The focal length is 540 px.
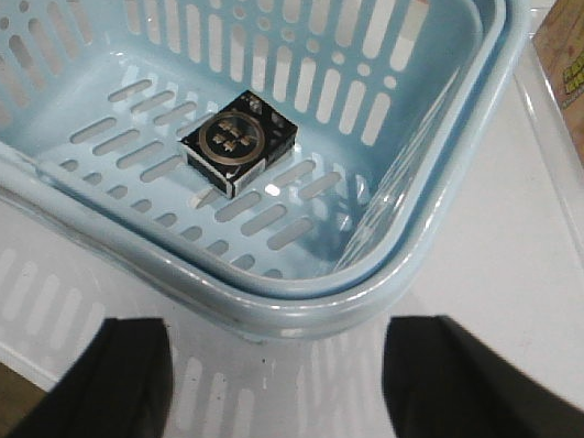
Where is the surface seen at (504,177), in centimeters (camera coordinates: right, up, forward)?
(16.9, 3.3, 44.3)

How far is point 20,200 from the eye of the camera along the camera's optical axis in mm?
202

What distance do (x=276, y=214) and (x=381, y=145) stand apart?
9.2cm

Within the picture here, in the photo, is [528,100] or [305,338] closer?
[305,338]

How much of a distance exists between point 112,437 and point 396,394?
5.4 cm

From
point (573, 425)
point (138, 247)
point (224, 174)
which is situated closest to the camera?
point (573, 425)

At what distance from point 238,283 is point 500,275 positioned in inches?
10.91

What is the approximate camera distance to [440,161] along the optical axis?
21.7cm

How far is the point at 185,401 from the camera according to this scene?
345 mm

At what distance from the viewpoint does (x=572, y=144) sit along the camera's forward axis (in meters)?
0.46

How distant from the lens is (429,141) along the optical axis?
0.744 ft

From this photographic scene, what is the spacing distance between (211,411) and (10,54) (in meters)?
0.28

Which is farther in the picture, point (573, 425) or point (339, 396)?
point (339, 396)

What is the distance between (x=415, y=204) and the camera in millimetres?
207

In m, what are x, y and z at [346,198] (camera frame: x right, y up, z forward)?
(0.042, 0.016, 0.415)

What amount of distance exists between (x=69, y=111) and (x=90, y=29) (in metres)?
0.07

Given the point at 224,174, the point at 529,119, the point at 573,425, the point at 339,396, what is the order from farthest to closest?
the point at 529,119, the point at 224,174, the point at 339,396, the point at 573,425

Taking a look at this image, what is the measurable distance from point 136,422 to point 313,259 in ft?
1.01

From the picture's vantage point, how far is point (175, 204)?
1.305ft

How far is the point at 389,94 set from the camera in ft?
1.19

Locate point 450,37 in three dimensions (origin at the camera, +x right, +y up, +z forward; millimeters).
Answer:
(86, 98, 300)

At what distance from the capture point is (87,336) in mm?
357

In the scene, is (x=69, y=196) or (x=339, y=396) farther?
(x=339, y=396)
